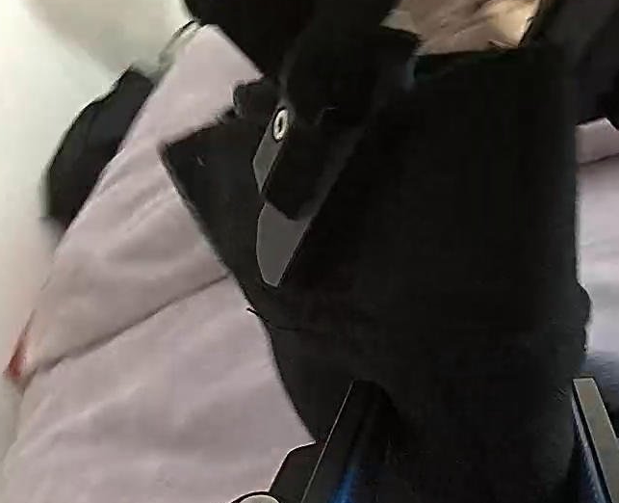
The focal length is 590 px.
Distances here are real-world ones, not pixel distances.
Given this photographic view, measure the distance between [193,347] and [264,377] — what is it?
0.096 meters

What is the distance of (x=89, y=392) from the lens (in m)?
0.544

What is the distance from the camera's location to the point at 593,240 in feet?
1.224

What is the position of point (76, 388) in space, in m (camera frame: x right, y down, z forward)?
(-0.241, 0.134, 0.559)

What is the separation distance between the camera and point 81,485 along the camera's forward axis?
1.520 ft

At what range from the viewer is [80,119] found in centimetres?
175.6

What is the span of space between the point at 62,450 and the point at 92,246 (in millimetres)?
233

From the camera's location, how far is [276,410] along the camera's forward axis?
1.349 feet

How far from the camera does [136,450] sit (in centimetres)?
45.8

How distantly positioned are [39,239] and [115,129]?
0.377 meters

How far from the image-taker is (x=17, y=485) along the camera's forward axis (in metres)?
0.511

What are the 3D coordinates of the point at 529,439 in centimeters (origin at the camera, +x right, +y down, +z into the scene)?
(3.6, 3.2, 9.2)

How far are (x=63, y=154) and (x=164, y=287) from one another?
130.8 cm

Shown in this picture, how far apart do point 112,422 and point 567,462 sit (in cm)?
47.5

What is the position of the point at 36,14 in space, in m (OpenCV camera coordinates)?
(-0.953, -0.746, 1.719)

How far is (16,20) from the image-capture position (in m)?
1.633

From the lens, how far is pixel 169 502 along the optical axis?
408mm
